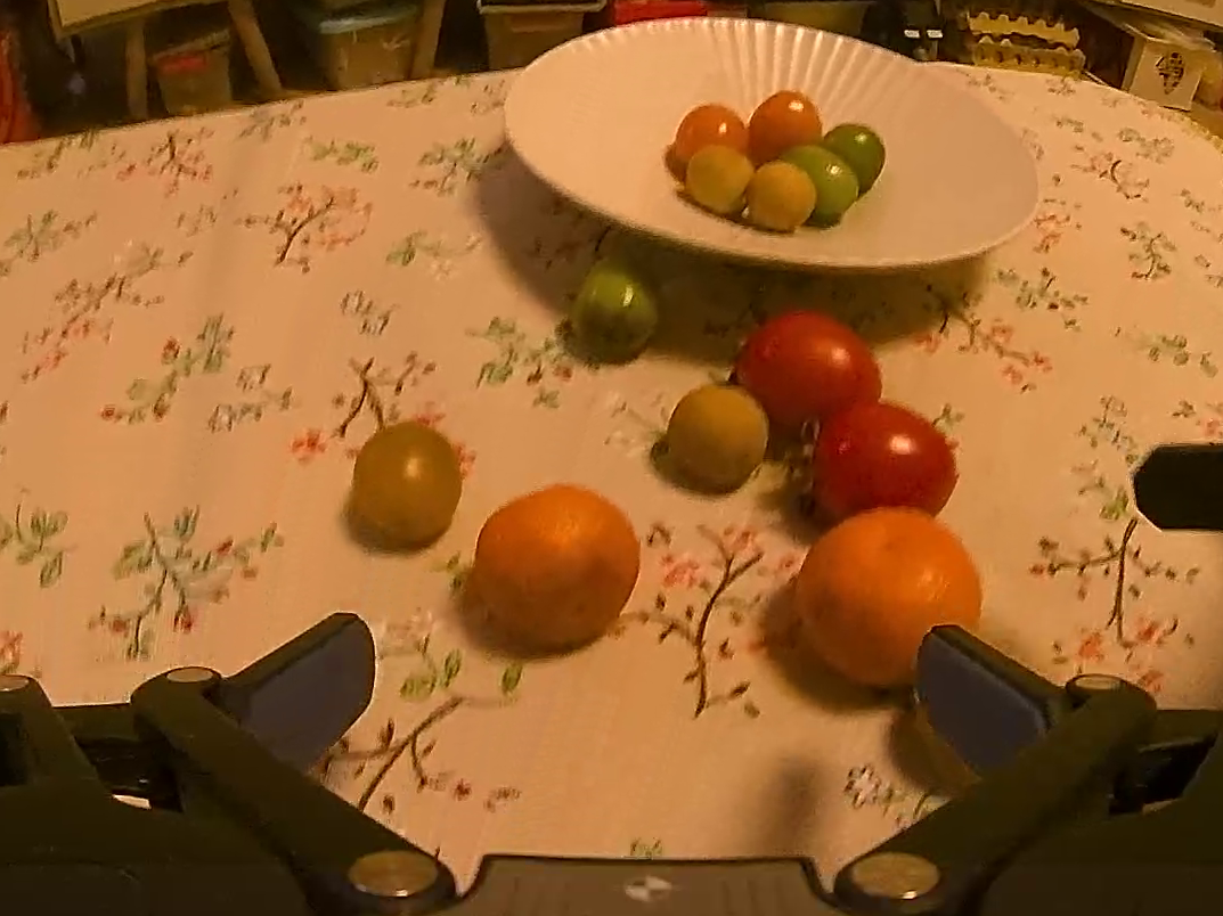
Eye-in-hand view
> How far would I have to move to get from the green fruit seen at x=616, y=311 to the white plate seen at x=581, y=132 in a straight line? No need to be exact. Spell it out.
eleven centimetres
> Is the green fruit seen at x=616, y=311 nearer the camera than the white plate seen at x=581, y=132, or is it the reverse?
the green fruit
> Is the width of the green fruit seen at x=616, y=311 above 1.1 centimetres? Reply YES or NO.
YES
